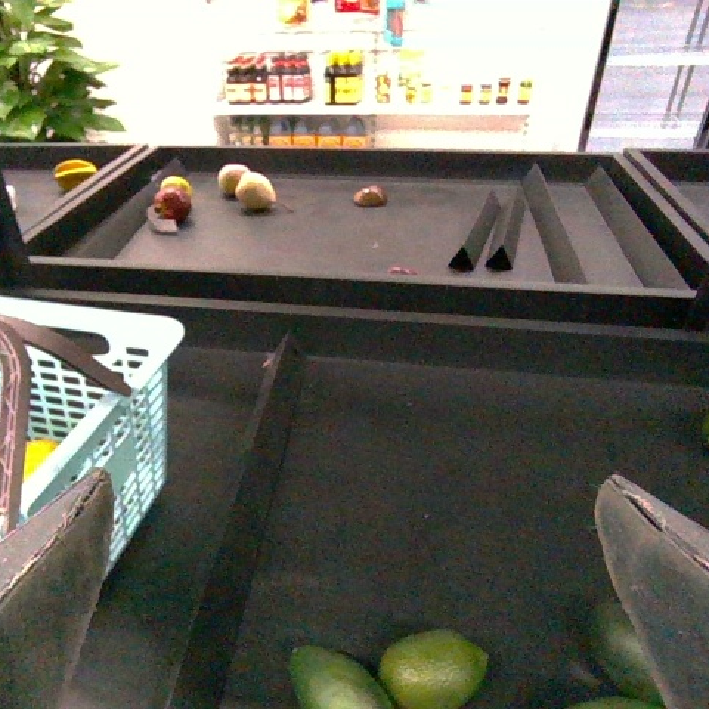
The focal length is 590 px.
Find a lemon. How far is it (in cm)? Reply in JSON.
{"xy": [432, 671], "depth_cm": 42.5}
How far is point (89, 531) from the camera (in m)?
0.088
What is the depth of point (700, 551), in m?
0.078
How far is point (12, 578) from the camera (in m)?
0.071
